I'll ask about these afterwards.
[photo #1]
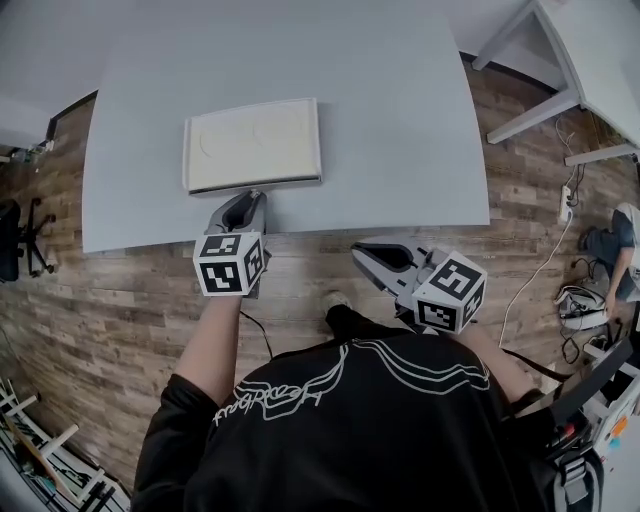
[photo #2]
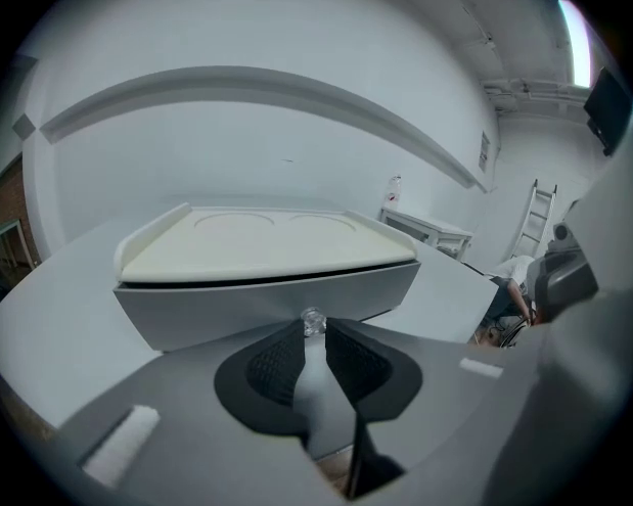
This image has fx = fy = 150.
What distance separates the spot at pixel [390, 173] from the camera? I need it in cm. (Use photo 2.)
114.3

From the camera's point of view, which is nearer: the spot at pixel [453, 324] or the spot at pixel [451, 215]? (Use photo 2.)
spot at pixel [453, 324]

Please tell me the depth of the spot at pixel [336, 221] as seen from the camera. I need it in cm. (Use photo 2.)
19.9

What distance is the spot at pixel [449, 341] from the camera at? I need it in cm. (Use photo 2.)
11.8

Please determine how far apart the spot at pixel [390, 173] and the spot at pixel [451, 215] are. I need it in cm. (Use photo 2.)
138.2

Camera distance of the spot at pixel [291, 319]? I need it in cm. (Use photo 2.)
11.0

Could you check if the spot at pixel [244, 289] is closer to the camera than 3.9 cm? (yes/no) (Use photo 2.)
No.

